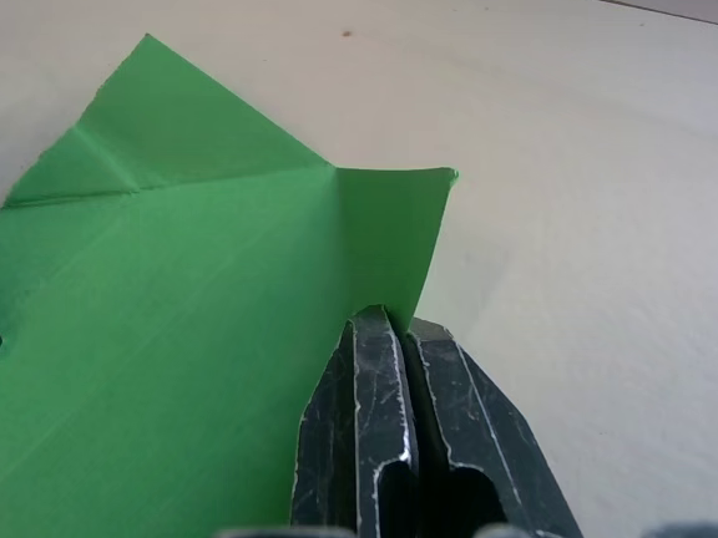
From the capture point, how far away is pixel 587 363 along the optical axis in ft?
0.333

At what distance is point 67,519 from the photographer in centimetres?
9.5

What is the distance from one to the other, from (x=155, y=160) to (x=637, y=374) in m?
0.151

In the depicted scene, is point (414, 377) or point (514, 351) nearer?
point (414, 377)

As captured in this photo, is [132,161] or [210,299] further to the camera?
[132,161]

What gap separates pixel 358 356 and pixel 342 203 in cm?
6.5

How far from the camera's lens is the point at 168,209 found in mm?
142

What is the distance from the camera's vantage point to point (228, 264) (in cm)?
12.5

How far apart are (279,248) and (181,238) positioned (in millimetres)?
30

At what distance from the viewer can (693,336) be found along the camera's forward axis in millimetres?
103

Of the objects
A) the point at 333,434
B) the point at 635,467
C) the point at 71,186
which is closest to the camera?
the point at 333,434

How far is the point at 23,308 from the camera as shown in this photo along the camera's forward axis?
5.09 inches

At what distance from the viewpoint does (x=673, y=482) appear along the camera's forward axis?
3.45 inches

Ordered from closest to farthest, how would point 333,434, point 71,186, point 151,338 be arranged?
point 333,434 → point 151,338 → point 71,186

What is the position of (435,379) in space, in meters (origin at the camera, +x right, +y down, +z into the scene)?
(0.011, 0.015, 0.068)

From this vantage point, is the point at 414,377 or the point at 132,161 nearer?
the point at 414,377

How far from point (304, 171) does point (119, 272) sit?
5.9cm

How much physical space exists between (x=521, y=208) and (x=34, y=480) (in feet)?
0.418

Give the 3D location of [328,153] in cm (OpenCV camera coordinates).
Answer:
(-0.9, -3.5, 14.8)

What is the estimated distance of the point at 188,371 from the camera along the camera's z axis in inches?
4.31

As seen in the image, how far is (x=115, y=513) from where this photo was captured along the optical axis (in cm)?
9.4

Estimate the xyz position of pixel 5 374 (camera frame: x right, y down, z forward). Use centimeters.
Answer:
(-8.6, 2.5, 11.7)

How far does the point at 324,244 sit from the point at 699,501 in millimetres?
92
